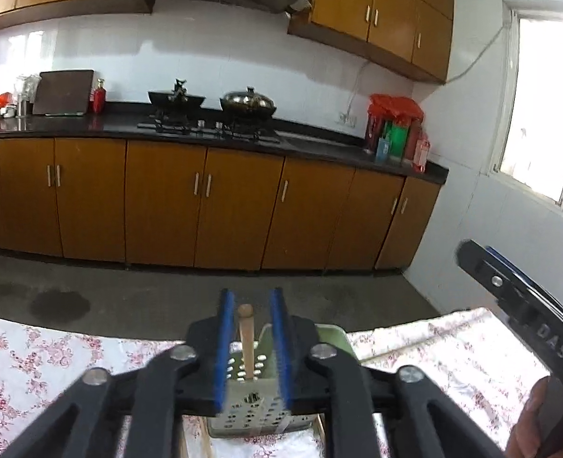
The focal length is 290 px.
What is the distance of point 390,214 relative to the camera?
66.62 inches

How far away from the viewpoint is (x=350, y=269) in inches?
71.50

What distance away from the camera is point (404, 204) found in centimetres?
168.3

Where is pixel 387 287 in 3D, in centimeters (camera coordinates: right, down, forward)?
(73.2, 39.5, 184.6)

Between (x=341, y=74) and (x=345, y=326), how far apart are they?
160.4 cm

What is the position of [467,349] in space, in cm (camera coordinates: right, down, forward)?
(41.1, 25.7, 49.0)

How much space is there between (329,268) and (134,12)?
6.553ft

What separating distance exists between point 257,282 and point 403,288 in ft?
3.470

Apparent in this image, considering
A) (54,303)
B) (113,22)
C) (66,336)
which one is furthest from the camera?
(113,22)

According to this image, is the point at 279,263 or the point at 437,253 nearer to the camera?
the point at 279,263

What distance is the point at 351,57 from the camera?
1724 millimetres

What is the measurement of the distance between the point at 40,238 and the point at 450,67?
9.183 feet

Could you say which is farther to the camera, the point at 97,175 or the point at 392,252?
the point at 392,252

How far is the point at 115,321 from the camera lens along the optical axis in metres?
1.044

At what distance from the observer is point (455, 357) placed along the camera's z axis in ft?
1.520

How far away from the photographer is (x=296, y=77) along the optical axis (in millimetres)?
1695

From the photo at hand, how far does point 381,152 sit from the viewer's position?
1807 millimetres
